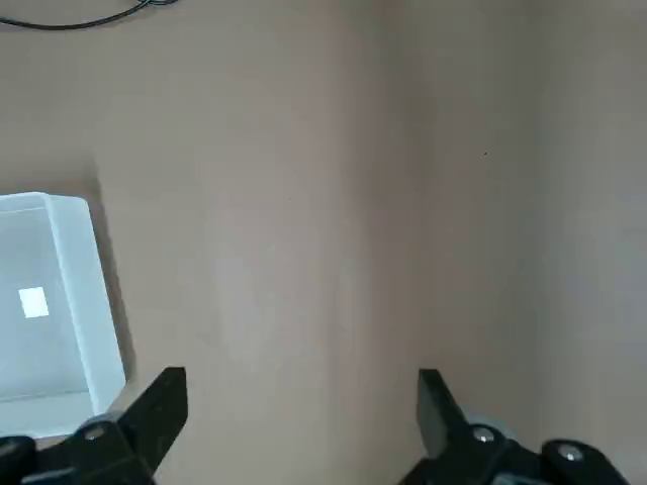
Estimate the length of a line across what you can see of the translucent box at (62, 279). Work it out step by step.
Physical span ≈ 31.5 cm
Endpoints: (62, 196), (62, 433)
Apparent span = 433 − 196 = 237 px
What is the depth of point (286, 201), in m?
0.586
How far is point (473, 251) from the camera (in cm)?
60.3
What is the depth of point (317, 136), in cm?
57.4
